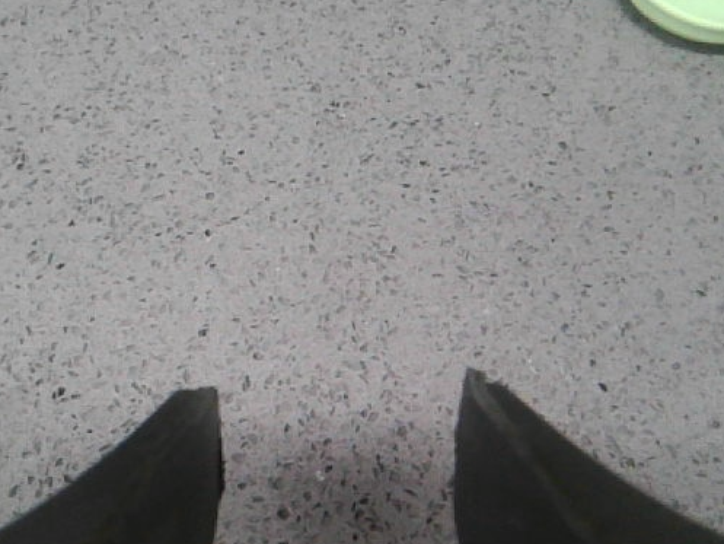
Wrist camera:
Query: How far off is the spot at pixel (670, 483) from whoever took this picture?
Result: 19.2 cm
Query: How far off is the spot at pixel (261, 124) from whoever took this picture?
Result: 23.7 cm
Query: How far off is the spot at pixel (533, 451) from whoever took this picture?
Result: 9.3 cm
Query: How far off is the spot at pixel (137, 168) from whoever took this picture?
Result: 22.5 cm
